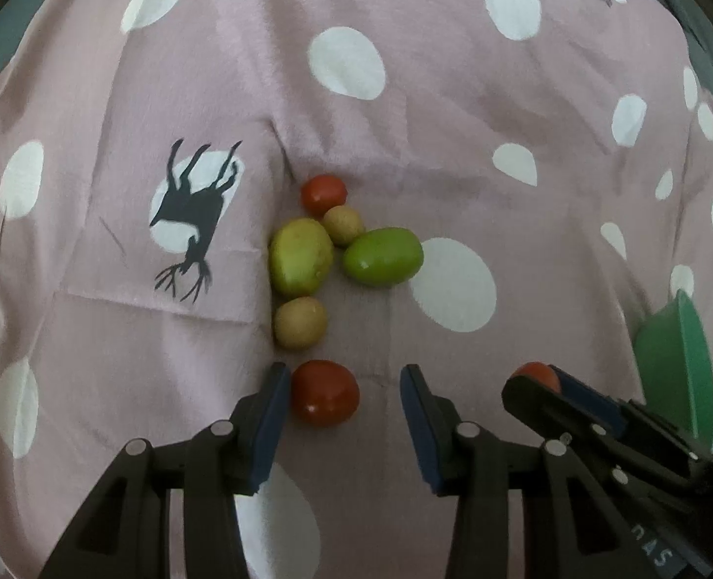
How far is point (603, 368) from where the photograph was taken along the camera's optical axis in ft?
0.598

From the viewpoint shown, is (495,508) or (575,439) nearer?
(495,508)

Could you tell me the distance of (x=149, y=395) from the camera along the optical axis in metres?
0.115

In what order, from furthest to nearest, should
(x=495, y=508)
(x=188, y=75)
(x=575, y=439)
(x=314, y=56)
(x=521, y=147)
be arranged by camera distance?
(x=521, y=147) > (x=314, y=56) > (x=188, y=75) > (x=575, y=439) > (x=495, y=508)

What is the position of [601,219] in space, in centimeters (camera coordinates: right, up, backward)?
(33.3, 9.8, -30.2)

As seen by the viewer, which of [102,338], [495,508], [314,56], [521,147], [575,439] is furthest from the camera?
[521,147]

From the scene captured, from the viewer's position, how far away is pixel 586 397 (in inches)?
4.21

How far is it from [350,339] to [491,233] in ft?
0.485

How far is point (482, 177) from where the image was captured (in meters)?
0.209

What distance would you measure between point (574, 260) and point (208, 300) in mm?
283

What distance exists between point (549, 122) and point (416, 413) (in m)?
0.304

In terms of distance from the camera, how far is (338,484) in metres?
0.120

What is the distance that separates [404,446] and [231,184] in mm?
167

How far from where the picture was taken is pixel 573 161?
25.6 centimetres

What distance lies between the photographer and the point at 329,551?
0.100 meters

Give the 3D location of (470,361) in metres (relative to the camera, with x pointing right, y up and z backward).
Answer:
(0.069, -0.043, -0.169)

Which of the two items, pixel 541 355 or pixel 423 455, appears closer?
pixel 423 455

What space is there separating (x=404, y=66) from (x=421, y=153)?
3.61 inches

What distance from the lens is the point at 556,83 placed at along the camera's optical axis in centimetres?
18.6

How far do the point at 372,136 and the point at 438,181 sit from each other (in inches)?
2.30

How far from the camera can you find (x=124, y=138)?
14.1 cm

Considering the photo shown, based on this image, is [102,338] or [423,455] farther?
[102,338]

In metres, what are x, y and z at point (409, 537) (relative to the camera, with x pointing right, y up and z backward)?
(0.028, -0.125, -0.113)
